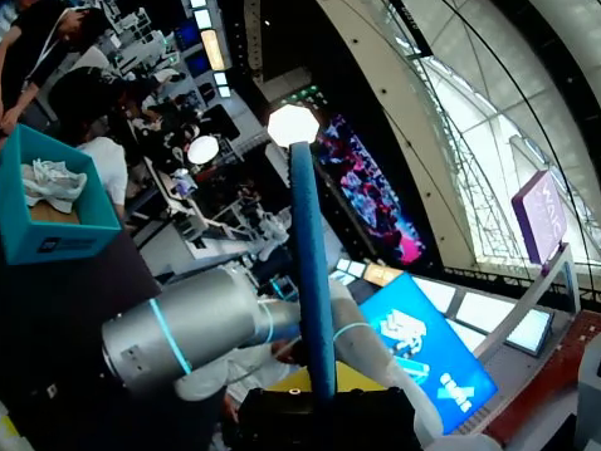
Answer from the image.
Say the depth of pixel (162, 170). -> 2.05 metres
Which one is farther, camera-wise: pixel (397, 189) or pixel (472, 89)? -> pixel (397, 189)
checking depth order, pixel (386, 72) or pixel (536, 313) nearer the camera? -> pixel (536, 313)
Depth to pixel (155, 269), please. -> 2.45 metres
